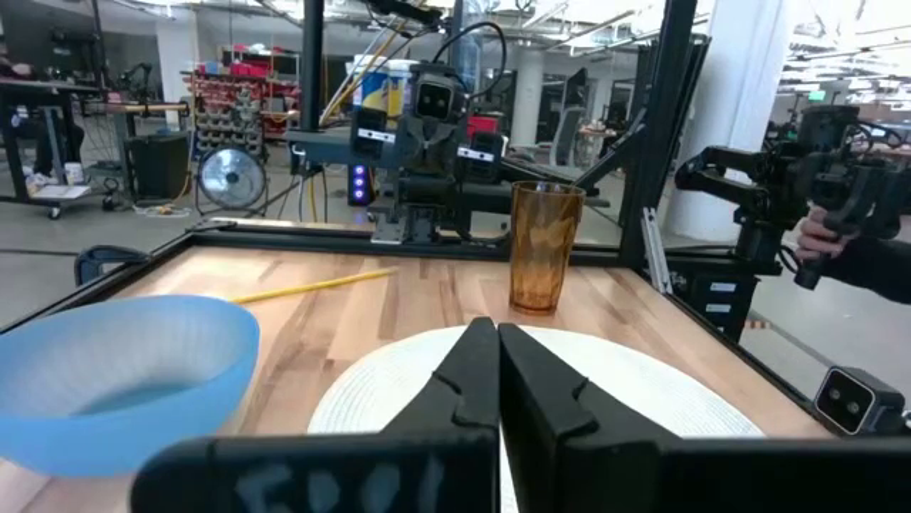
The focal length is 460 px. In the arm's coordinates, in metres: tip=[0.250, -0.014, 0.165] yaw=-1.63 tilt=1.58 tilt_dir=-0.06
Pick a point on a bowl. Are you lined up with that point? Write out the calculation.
Bowl: at (128, 369)
Where the gripper would land, going straight down: below the image
Error right in the image ≈ -0.235 m
Error up in the image ≈ 0.181 m
Image right, in the arm's axes = (cos(yaw), sin(yaw)) = (cos(-1.63), sin(-1.63)) = (-0.059, -0.998)
Image up, in the arm's axes = (-sin(yaw), cos(yaw)) = (0.998, -0.059)
Move = error right · image right + error up · image up = -0.235 · (-0.059, -0.998) + 0.181 · (0.998, -0.059) = (0.195, 0.224) m
Target = tip + move = (0.250, -0.014) + (0.195, 0.224) = (0.445, 0.210) m
Distance to move = √(0.195² + 0.224²) = 0.297 m
Lined up (within 0.02 m)? 0.297 ≥ 0.02, so no
